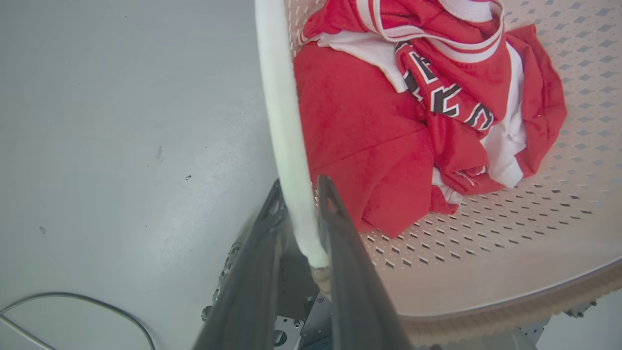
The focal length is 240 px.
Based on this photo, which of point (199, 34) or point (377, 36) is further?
point (199, 34)

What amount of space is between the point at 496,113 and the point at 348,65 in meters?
0.15

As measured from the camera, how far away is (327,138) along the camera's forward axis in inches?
9.97

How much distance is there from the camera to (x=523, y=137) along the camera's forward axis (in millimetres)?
226

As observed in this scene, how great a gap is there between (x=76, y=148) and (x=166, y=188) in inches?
6.31

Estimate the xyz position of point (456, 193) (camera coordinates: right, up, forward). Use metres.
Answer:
(0.154, -0.027, 0.252)

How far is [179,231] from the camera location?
1.317 ft

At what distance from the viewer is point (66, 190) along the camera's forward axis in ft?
1.26

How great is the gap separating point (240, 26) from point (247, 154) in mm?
201

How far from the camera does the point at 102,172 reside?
38.5 centimetres

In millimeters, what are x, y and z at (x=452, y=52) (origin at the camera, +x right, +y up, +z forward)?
(126, 103, 209)

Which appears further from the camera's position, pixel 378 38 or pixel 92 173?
pixel 92 173

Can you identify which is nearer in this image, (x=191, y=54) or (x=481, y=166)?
(x=481, y=166)

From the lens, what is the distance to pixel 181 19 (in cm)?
36.1

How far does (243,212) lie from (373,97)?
27.9 centimetres

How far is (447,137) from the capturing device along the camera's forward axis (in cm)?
23.5

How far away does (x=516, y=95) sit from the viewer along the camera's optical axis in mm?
224

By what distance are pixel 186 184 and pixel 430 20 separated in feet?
1.29

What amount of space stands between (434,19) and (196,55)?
337 mm

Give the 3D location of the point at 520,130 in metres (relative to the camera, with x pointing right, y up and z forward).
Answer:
(0.203, 0.037, 0.226)

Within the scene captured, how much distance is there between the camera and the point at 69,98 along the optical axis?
36.2 centimetres
